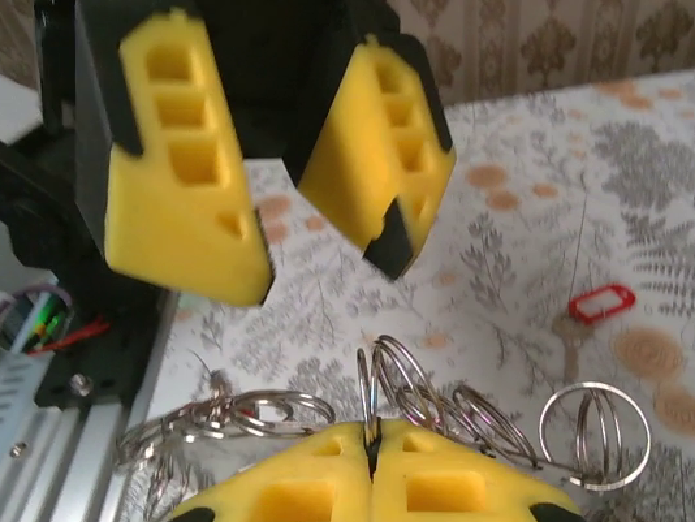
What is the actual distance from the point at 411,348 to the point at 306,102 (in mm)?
214

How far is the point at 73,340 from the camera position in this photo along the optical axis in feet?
1.238

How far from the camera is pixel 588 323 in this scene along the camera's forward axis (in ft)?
1.076

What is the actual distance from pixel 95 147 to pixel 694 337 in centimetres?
34.4

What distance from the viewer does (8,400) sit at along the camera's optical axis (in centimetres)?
36.3

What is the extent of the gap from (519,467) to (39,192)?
31.5cm

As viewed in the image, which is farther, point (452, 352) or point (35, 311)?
point (35, 311)

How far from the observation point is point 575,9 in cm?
58.2

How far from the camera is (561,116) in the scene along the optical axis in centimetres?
52.2

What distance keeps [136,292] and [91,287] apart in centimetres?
3.0

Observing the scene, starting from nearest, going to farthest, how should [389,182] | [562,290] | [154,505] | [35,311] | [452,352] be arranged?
[389,182] < [154,505] < [452,352] < [562,290] < [35,311]

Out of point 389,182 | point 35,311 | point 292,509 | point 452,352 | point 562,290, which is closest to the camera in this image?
point 292,509

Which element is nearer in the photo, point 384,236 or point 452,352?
point 384,236

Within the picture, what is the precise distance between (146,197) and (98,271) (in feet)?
0.967

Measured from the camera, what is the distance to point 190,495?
0.952 ft

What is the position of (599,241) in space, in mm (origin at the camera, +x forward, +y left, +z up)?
(382, -193, 15)

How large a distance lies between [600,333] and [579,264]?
6.5cm

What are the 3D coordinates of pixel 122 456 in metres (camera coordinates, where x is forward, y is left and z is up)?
(0.317, 0.138, -0.120)

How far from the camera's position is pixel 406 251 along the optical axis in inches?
5.01

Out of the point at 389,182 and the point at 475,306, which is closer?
the point at 389,182

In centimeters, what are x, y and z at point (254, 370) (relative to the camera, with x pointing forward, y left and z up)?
(34.7, 6.3, -7.4)

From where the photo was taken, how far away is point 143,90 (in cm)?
10.5

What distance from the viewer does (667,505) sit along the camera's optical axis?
244 millimetres
